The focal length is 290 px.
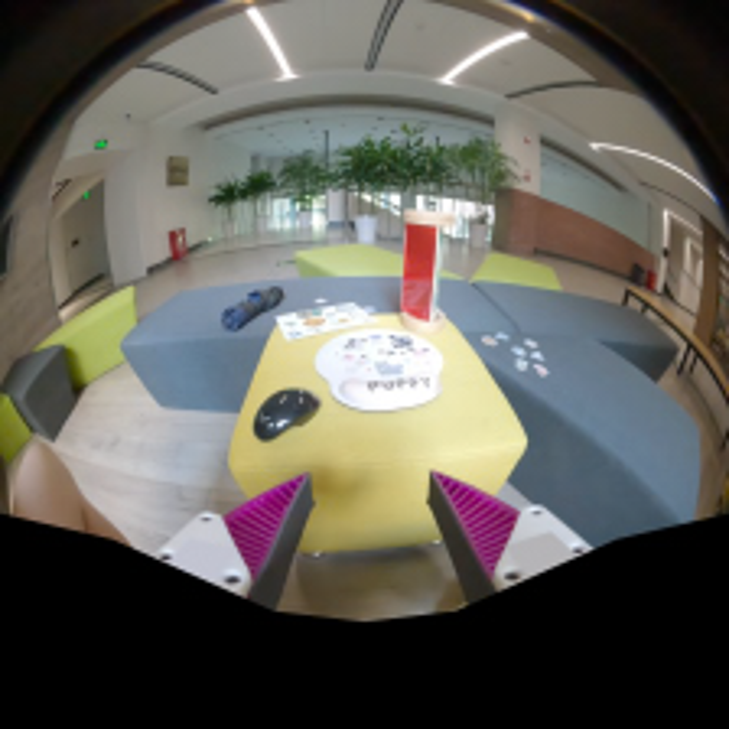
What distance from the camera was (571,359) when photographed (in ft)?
1.974

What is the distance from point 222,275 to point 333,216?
10.175 feet

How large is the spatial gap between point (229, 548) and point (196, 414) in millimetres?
1092

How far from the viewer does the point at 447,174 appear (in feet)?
11.052

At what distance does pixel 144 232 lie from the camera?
326.7 cm

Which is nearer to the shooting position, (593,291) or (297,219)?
(593,291)

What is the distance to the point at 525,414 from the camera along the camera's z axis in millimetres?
545

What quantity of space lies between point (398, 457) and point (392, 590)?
445 millimetres

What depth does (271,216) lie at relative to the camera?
5.570 meters

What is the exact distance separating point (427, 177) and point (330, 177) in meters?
2.286

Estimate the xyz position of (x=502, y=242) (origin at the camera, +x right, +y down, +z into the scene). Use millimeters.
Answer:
(2371, -2087, 4174)

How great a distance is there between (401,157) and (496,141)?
1.664m

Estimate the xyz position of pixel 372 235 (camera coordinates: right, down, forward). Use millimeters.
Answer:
(110, -1853, 3851)

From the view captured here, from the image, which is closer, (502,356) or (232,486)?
(502,356)

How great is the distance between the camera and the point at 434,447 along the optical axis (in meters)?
0.344

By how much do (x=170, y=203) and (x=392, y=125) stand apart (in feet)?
16.066

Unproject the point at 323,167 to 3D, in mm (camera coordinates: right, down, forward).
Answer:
(-914, -4346, 5171)

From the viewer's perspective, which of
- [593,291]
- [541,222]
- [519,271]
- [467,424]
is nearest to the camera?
[467,424]

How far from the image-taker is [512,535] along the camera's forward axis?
7.9 centimetres

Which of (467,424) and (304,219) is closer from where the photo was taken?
(467,424)

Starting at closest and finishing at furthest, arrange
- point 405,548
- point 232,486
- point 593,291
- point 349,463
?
point 349,463, point 405,548, point 232,486, point 593,291

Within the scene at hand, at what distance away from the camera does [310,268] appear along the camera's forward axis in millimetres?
1381

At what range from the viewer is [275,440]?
35.3cm
